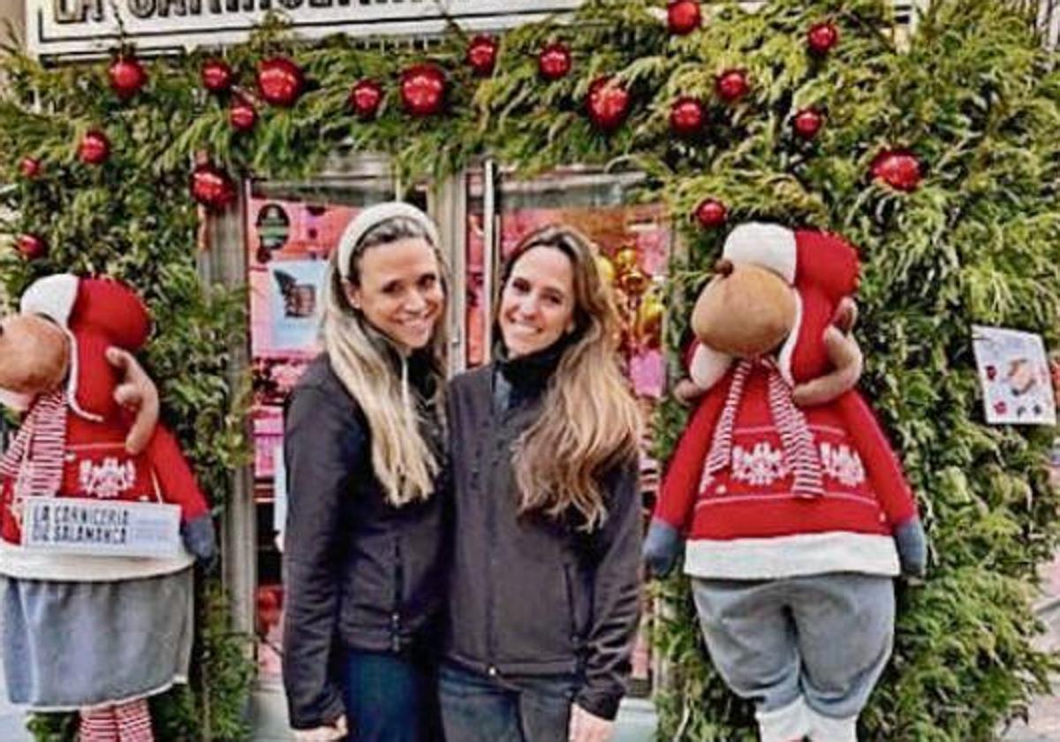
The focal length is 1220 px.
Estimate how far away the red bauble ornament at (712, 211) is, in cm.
277.0
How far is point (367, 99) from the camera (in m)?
3.094
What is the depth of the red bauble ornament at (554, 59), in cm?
293.8
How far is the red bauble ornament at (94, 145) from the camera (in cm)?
324.2
